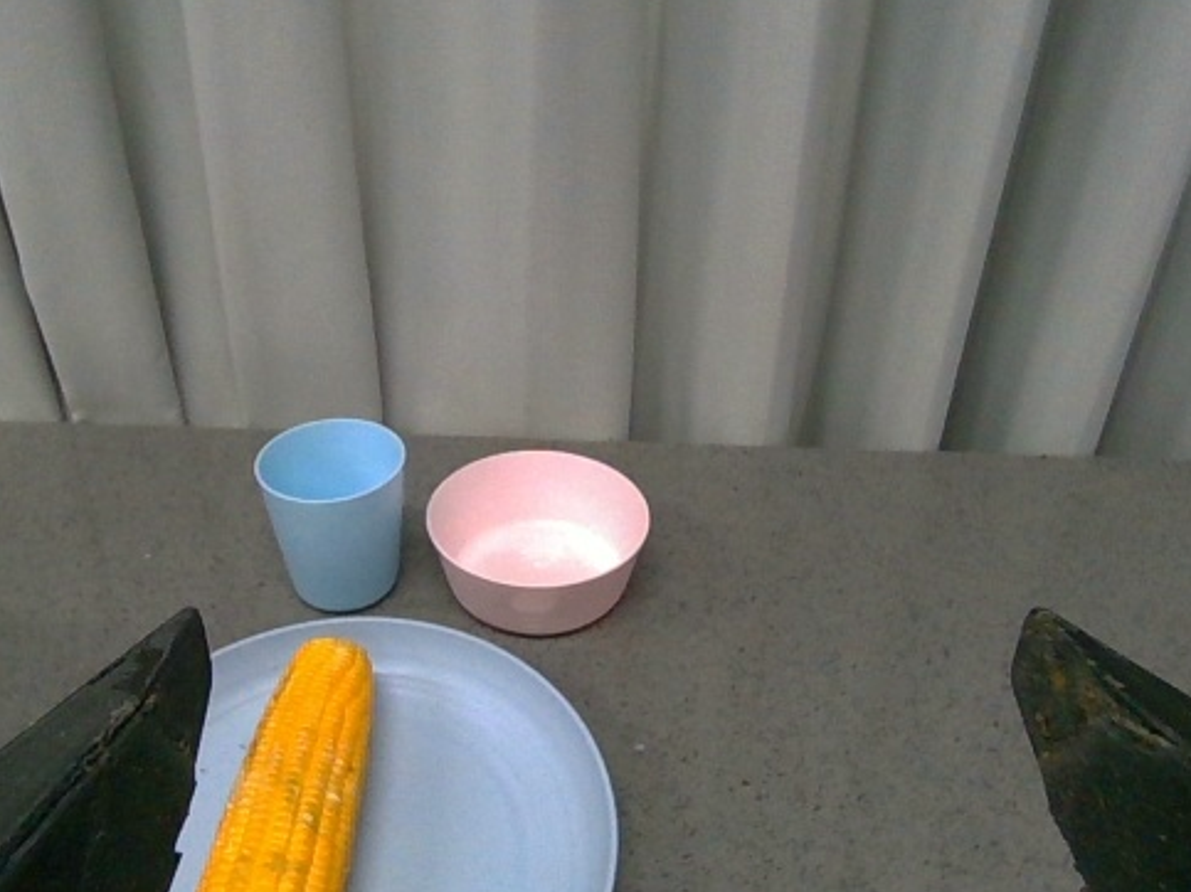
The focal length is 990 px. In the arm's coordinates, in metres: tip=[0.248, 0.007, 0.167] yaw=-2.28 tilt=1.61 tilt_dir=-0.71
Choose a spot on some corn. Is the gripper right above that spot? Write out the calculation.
Corn: at (284, 809)
Where the gripper would land: below the image
Error right in the image: about -0.099 m
Error up in the image: about 0.174 m
Image right, in the arm's axes = (cos(yaw), sin(yaw)) = (cos(-2.28), sin(-2.28)) = (-0.651, -0.759)
Image up, in the arm's axes = (-sin(yaw), cos(yaw)) = (0.759, -0.651)
Move = error right * image right + error up * image up = -0.099 * (-0.651, -0.759) + 0.174 * (0.759, -0.651) = (0.197, -0.038) m
Goal = tip + move = (0.248, 0.007) + (0.197, -0.038) = (0.445, -0.031) m
Length of the move = sqrt(0.197^2 + (-0.038)^2) = 0.201 m
Lined up (within 0.02 m)? 0.201 >= 0.02, so no
